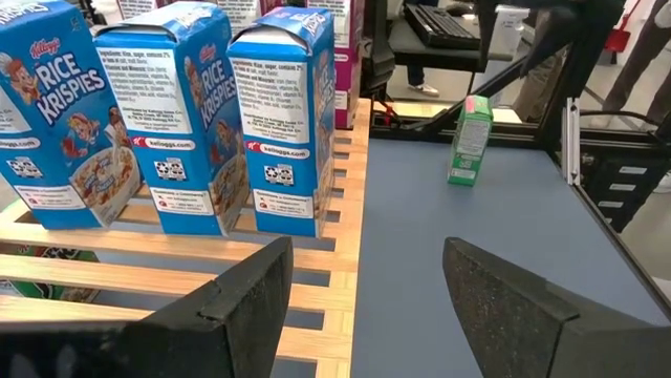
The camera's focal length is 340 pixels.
[request] For the slowest grab of the blue cereal box at <68, 164>, should the gripper parked at the left or right edge of the picture be used?
[reply] right
[request] One statement says the blue cereal box at <68, 164> is right of the image centre; another says it is left. Which should be rejected, the first or the second?
[reply] the first
